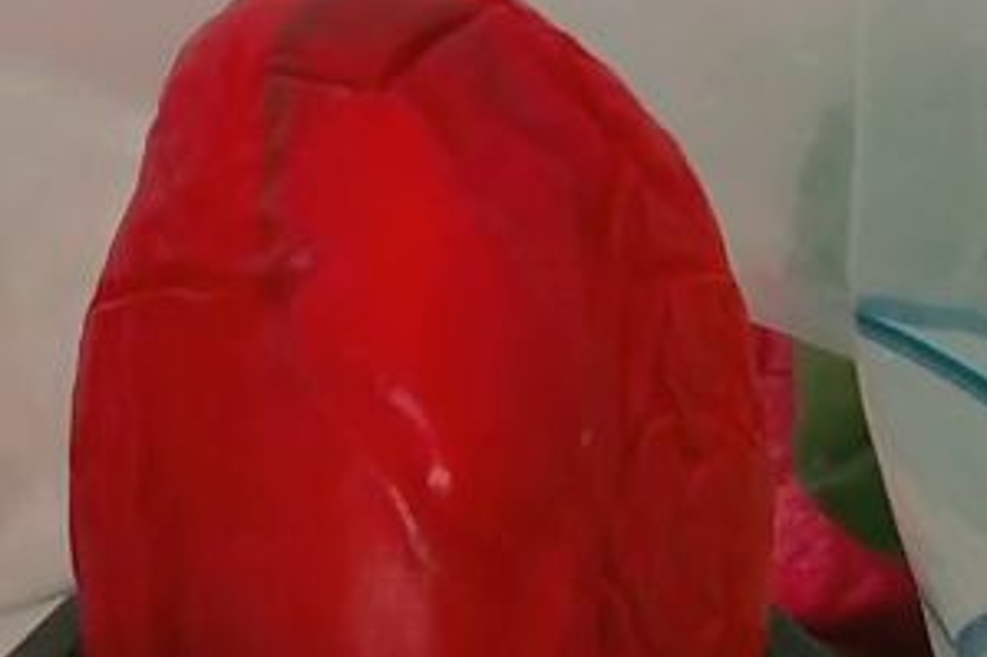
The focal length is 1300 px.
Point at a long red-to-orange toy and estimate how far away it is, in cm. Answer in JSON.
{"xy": [424, 503], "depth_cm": 7.3}
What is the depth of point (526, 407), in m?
0.077
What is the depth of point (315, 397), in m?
0.076
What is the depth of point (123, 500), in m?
0.081
